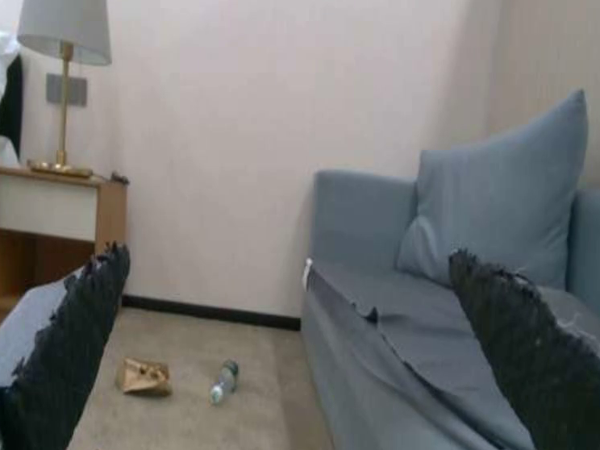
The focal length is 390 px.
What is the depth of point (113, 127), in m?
1.75
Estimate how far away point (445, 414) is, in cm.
49.1
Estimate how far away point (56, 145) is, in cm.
173.2
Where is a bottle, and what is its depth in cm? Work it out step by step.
Position in the image: (222, 380)
Endpoints: (214, 404), (236, 363)
Size in the image = sqrt((236 - 214)**2 + (404 - 363)**2) = 47 px
Actual size ~ 14.4 cm
Depth = focal length * actual size / size in the image = 390 * 14.4 / 47 = 119.5 cm
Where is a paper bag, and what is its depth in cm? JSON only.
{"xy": [145, 377], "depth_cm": 113.4}
